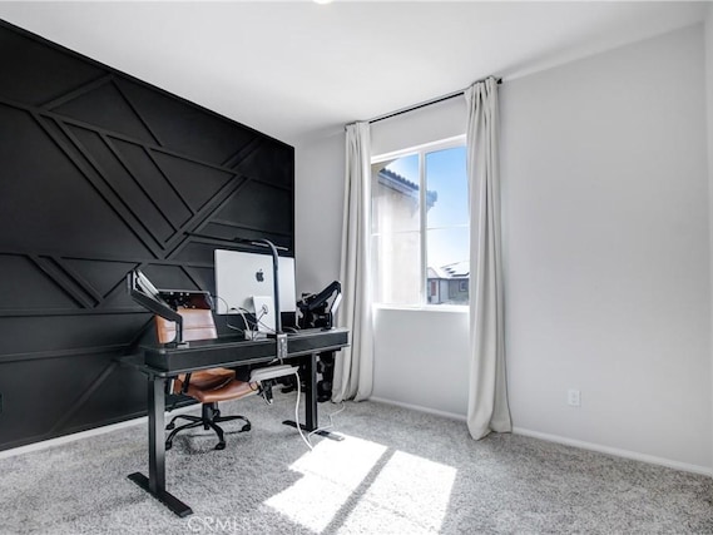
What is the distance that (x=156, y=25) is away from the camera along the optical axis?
237 centimetres

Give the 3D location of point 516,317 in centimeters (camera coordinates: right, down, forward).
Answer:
(120, 38, 294)

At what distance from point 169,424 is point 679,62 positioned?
161 inches

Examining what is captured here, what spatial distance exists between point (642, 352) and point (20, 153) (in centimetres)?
413

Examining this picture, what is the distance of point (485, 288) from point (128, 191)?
2870 mm

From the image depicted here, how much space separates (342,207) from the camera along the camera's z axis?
4.04 metres

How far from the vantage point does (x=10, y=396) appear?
2305 mm

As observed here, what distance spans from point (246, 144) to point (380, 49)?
6.09ft

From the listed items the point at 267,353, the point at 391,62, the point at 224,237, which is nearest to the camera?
the point at 267,353

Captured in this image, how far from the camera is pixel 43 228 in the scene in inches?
97.2

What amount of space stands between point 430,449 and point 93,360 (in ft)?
8.05

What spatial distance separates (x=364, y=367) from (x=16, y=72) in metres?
3.39

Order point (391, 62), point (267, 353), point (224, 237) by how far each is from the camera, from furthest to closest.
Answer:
point (224, 237)
point (391, 62)
point (267, 353)

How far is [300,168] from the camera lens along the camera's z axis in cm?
445

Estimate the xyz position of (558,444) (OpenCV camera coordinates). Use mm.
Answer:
(1374, 1207, 2695)

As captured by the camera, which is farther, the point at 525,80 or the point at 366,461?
the point at 525,80

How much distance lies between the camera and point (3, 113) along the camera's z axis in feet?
7.61

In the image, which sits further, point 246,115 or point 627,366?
point 246,115

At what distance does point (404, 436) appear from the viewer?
2.80 meters

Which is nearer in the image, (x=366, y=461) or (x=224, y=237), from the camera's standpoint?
(x=366, y=461)

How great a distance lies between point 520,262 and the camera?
294 cm

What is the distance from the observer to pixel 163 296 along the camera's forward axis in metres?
2.74

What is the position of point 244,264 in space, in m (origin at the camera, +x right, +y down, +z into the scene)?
(-0.68, -0.02, 2.31)
